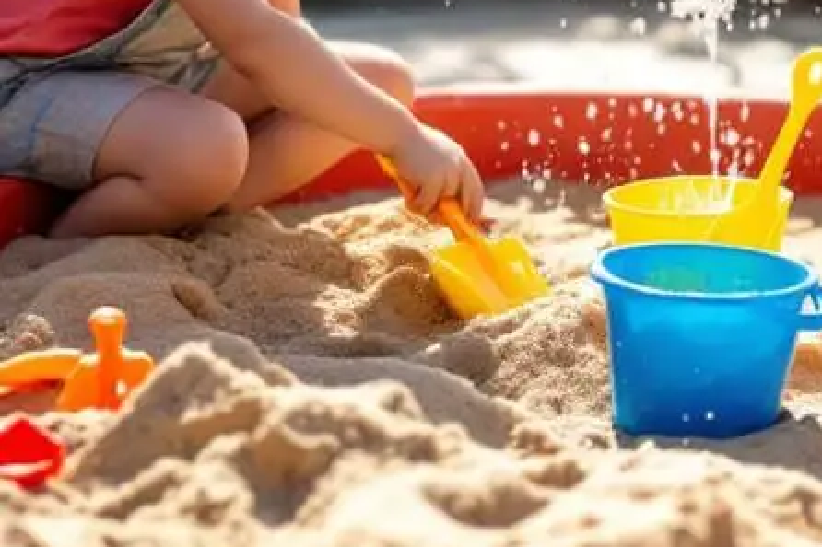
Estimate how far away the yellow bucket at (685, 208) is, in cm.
257.8
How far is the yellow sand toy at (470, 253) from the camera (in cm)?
255.7
